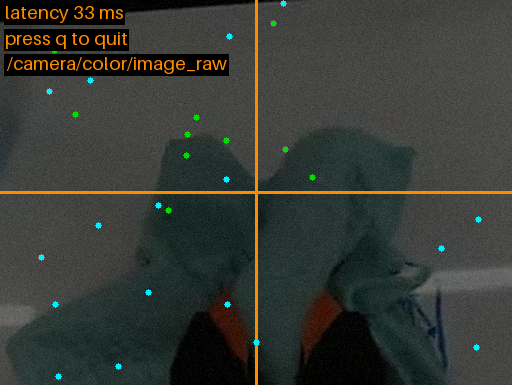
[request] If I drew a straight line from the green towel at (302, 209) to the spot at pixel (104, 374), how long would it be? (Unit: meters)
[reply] Approx. 0.103 m.
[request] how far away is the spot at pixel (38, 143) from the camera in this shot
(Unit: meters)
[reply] Approx. 0.275 m.
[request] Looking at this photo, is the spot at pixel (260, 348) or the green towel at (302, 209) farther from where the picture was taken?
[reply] The green towel at (302, 209).
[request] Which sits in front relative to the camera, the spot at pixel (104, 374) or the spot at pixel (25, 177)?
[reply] The spot at pixel (104, 374).
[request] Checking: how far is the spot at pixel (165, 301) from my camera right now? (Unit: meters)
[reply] Approx. 0.188 m.
